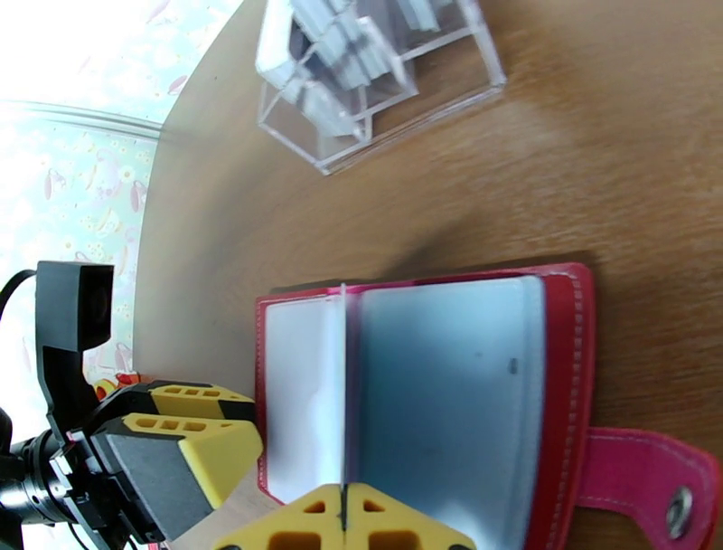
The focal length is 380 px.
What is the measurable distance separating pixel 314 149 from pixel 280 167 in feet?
0.158

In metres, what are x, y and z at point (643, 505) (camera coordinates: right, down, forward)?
(0.073, 0.052, 0.061)

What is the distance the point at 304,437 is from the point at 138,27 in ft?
1.952

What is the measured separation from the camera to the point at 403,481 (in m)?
0.115

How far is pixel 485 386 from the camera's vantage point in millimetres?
99

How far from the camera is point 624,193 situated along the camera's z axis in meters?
0.077

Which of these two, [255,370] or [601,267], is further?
[255,370]

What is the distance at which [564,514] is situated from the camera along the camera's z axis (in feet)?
0.252

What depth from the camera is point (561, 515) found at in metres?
0.077

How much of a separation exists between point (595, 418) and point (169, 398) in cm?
18.1

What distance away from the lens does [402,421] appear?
11.8cm

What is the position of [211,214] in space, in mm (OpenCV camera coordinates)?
(-119, -68, 290)

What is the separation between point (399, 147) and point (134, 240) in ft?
2.054

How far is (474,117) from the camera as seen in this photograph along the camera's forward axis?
0.115 metres

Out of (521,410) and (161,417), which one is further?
(161,417)

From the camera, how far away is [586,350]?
0.081m

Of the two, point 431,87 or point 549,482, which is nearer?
point 549,482

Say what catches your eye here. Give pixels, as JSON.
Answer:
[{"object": "clear rack", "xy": [361, 99]}]
